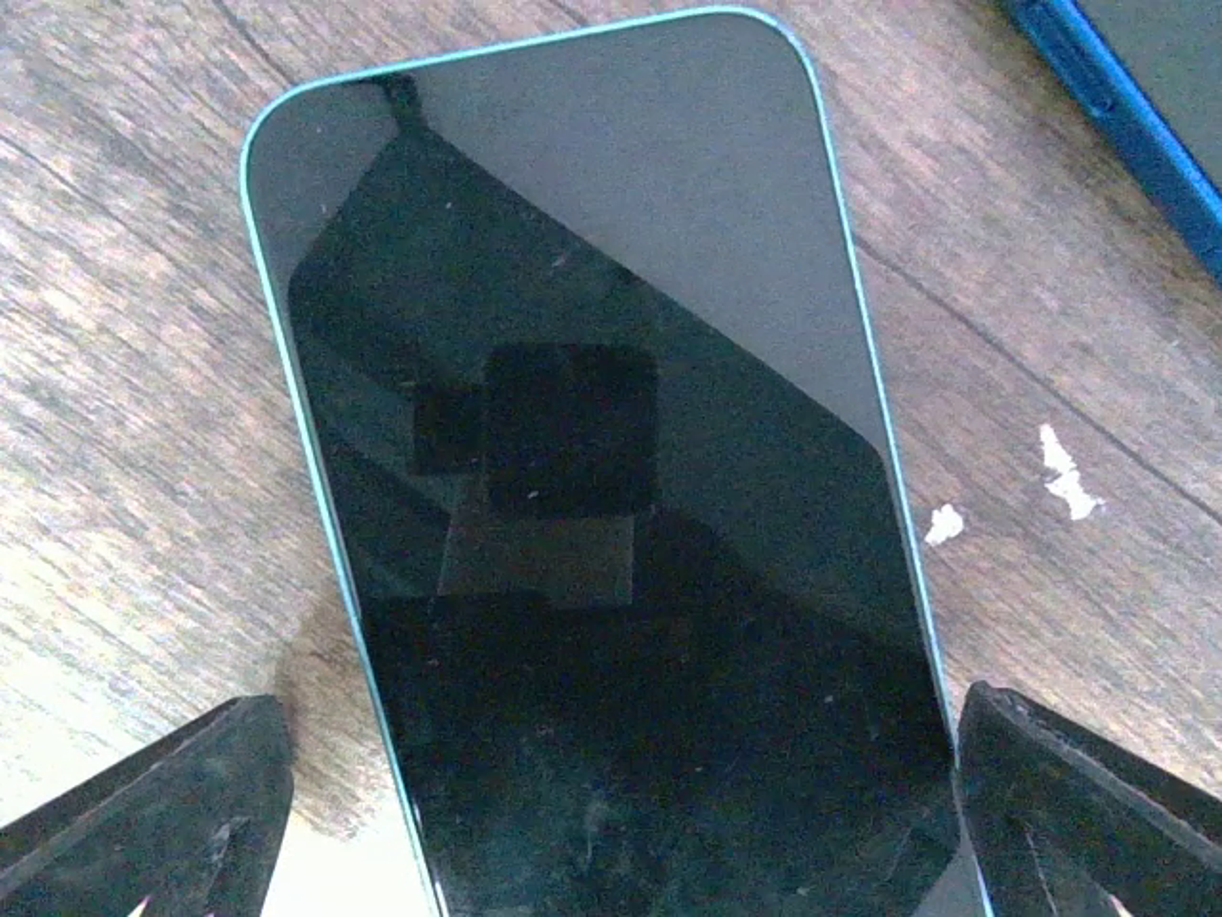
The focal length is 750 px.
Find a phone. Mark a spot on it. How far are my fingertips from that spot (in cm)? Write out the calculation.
Where the fingertips would meet: at (623, 737), depth ≈ 9.5 cm
Phone: at (562, 285), depth ≈ 9.2 cm
Forward = object depth - fingertip depth = 9.2 - 9.5 = -0.3 cm
Right of the fingertips ≈ -0.8 cm
Down from the fingertips ≈ -5.7 cm
Distance = √(forward² + right² + down²) = √((-0.3)² + (-0.8)² + (-5.7)²) = 5.8 cm
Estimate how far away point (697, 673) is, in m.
0.096
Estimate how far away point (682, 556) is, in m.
0.095
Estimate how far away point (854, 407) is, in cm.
9.7
